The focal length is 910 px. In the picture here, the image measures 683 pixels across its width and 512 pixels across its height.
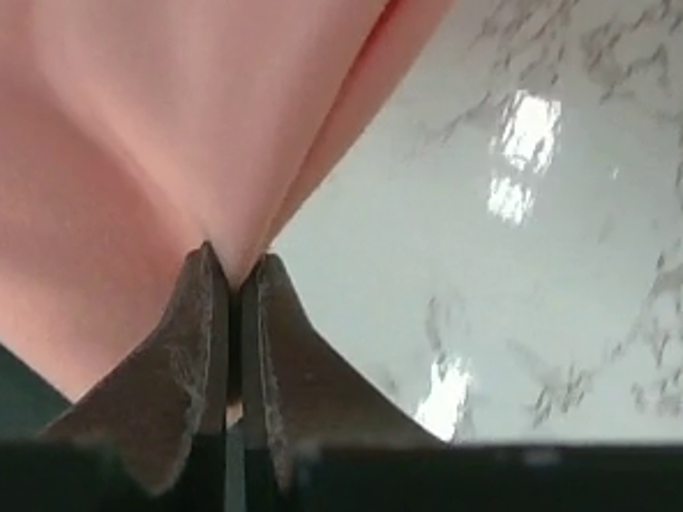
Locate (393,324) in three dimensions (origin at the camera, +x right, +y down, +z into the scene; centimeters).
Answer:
(1.5, 2.0, 28.0)

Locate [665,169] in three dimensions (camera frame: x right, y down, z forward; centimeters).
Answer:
(7.5, -2.1, 21.6)

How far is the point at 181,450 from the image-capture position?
0.07m

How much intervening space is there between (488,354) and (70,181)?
0.14 meters

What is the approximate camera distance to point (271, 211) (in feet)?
0.46

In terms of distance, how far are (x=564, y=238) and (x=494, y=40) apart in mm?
54

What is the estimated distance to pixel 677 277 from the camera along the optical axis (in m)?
0.22

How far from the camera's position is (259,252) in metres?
0.14

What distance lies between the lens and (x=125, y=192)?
16.7cm

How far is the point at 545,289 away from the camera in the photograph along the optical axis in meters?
0.25

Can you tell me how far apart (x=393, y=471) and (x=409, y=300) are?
9.45 inches

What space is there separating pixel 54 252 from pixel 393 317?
0.432ft

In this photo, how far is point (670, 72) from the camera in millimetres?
207

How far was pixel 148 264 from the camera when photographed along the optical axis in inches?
6.41

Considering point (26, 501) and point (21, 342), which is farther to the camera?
point (21, 342)

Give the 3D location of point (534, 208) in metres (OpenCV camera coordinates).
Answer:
(0.049, -0.013, 0.239)

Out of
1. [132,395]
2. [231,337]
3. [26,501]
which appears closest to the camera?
[26,501]

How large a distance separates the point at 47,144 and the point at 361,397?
0.11m

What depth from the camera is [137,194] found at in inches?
6.54

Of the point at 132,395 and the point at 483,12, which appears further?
the point at 483,12

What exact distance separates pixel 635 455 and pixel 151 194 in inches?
5.39

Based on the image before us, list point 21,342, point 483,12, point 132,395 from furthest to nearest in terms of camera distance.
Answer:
point 483,12
point 21,342
point 132,395
